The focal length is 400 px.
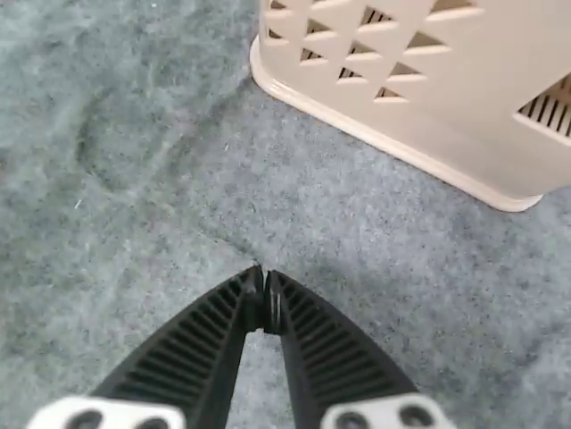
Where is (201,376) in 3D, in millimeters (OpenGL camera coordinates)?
(-17, -35, -86)

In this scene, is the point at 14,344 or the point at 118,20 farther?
the point at 118,20

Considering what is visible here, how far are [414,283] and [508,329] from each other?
1.65 inches

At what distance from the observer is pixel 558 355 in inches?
6.42

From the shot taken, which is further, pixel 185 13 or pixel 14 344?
pixel 185 13

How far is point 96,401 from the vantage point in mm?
75

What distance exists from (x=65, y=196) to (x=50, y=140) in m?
0.024

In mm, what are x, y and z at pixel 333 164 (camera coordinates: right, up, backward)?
(22, 20, -172)

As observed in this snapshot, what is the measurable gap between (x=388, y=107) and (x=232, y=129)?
0.211ft

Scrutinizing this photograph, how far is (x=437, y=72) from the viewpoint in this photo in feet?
0.394

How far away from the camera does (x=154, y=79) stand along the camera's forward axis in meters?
0.173

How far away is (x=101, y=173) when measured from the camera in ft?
0.533

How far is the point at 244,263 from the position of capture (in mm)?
160

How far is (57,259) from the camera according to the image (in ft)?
0.505

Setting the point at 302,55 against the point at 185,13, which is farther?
the point at 185,13

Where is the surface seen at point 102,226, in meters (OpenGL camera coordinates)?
(-0.070, -0.006, -0.158)

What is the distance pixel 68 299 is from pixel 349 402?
0.385 ft

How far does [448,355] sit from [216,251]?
0.100 meters

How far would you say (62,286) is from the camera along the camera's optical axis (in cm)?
15.2

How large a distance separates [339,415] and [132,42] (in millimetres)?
167

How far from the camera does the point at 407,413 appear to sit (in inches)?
2.96
